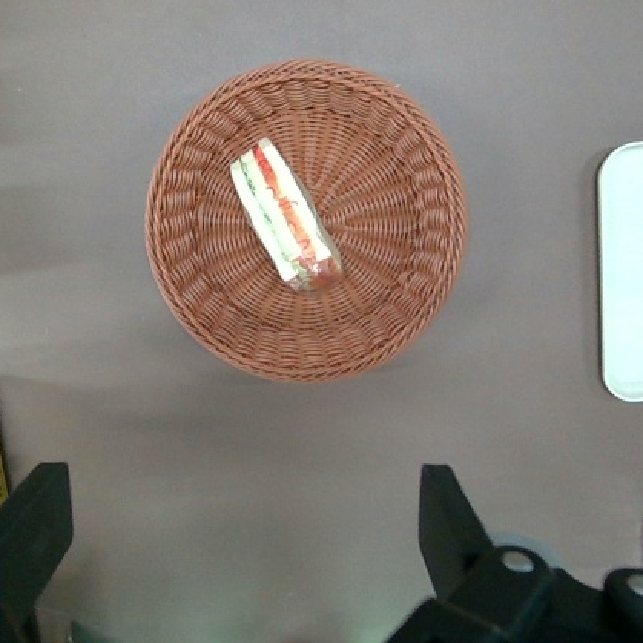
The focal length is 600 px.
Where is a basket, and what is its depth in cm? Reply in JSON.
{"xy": [198, 306], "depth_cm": 57.5}
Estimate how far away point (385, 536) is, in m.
0.658
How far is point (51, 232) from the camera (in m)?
0.603
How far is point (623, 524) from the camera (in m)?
0.652
